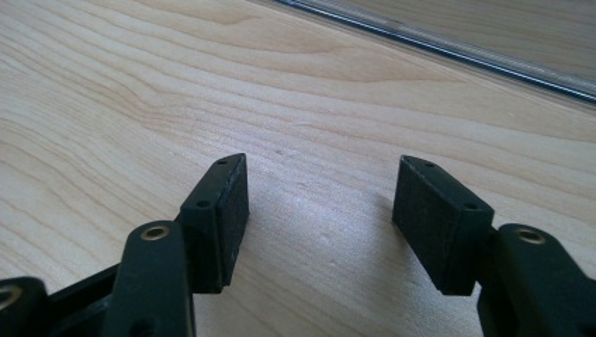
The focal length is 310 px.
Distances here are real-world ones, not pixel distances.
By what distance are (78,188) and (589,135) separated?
0.662 ft

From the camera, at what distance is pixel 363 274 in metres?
0.097

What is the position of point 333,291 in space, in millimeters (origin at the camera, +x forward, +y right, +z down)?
(95, 11, 38)

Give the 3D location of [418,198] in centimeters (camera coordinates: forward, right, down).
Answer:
(8.0, 3.2, 0.8)

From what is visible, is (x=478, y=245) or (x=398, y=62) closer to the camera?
(x=478, y=245)

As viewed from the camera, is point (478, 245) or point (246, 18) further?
point (246, 18)

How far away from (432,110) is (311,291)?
0.296 feet

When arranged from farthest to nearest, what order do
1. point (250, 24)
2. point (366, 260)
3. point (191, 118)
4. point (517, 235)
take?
point (250, 24) → point (191, 118) → point (366, 260) → point (517, 235)

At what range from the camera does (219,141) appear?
0.401 ft

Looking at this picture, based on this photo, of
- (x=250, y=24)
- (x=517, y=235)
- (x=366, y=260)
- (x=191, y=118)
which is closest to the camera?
(x=517, y=235)

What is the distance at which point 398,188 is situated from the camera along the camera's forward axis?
0.301ft

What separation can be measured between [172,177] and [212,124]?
0.028 metres

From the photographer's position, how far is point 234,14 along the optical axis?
163mm

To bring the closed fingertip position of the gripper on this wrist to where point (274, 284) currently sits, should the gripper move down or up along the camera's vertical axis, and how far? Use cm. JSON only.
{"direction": "down", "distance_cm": 3.0}

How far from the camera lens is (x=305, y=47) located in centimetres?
15.0

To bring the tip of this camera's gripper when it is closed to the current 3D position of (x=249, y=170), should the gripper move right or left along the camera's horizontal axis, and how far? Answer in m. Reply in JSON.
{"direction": "left", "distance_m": 0.027}

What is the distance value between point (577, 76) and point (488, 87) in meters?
0.043

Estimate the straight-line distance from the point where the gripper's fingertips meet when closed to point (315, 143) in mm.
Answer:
19

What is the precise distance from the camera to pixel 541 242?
61mm

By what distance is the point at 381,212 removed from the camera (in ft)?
0.353

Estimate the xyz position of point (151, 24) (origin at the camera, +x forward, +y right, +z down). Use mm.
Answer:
(158, -76, -75)

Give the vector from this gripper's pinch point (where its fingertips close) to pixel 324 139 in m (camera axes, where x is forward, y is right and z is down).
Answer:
(0.010, 0.002, -0.018)

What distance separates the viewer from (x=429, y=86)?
0.137 m

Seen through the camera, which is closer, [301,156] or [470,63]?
[301,156]

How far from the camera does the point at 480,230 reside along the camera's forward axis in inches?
2.60

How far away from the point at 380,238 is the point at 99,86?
0.136 meters

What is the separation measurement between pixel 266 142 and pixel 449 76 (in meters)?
0.091
